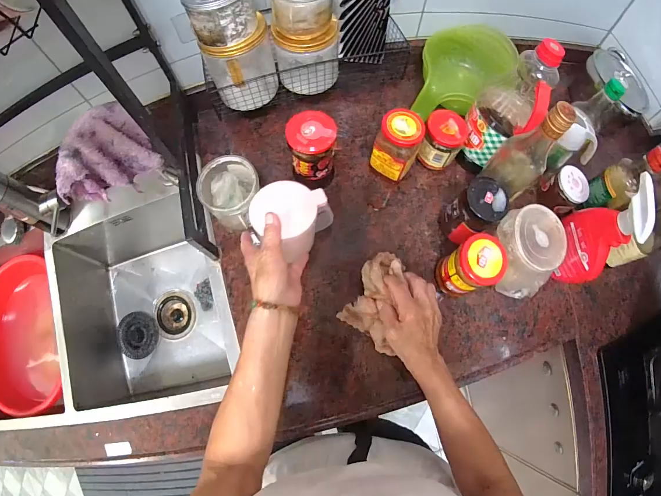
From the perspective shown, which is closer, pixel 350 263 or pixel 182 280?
pixel 350 263

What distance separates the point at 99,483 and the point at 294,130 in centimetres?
164.3

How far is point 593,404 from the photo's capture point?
1.572 ft

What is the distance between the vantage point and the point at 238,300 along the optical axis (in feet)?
1.72

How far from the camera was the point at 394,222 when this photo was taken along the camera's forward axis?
0.56 m

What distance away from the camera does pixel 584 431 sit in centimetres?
50.2

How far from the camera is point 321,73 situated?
0.49 metres

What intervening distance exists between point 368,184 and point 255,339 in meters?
0.32

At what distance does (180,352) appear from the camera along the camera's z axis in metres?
0.70

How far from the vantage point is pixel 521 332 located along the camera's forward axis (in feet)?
1.70

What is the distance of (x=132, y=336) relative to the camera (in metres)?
0.70

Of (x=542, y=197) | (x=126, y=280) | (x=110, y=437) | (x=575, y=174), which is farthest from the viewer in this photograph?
(x=126, y=280)

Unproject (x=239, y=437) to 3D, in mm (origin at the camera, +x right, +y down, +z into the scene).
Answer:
(-97, 205, 343)

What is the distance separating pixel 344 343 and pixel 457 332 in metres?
0.18

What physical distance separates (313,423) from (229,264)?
27.2cm

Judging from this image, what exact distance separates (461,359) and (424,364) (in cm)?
12.1

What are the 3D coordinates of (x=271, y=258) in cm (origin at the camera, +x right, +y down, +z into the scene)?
(-6.6, 1.2, 40.2)

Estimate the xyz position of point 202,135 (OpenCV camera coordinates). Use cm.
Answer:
(-22.9, -20.9, 60.4)

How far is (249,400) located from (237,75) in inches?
16.49

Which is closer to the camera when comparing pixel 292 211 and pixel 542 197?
pixel 292 211

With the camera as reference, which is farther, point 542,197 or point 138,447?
point 542,197

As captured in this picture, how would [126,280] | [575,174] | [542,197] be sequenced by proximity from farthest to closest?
[126,280] > [542,197] > [575,174]

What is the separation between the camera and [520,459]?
816 millimetres
